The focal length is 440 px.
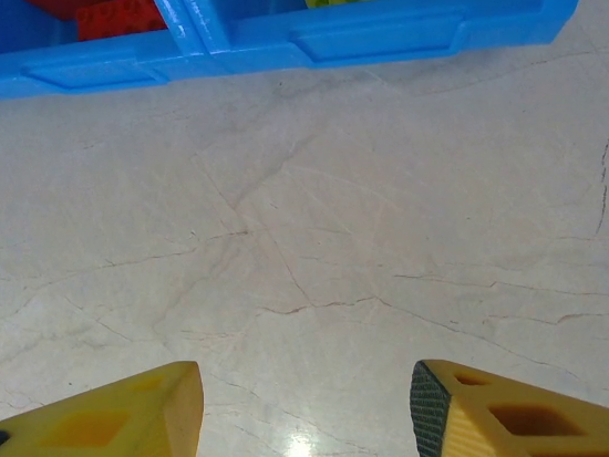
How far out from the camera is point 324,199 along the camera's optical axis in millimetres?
244

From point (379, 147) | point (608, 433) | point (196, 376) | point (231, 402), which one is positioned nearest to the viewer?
point (608, 433)

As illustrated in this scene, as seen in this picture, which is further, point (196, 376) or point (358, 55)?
point (358, 55)

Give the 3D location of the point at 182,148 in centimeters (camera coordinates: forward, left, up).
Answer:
(26.7, 7.6, 4.9)

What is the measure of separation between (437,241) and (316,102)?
10.2cm

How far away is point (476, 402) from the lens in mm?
71

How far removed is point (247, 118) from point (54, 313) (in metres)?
0.19

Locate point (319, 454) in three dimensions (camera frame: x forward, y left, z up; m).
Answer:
(0.248, -0.009, -0.128)

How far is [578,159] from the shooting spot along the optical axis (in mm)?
211

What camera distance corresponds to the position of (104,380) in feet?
0.94

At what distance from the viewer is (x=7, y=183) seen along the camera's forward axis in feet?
1.00

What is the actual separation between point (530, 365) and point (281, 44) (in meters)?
0.20

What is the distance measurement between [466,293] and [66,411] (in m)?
0.20

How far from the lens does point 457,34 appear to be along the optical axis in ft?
0.59

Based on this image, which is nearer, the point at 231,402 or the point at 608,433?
the point at 608,433

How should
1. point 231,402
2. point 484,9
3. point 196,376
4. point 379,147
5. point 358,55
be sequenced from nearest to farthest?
point 196,376 → point 484,9 → point 358,55 → point 379,147 → point 231,402

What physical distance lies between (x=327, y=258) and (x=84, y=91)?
17.6 centimetres

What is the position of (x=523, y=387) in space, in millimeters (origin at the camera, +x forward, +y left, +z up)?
(76, -38, -28)

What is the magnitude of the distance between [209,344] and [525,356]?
175mm

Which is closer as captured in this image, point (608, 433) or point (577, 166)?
point (608, 433)

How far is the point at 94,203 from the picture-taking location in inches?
11.24

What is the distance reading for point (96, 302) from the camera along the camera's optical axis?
0.29 meters

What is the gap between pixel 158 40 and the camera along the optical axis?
0.20m
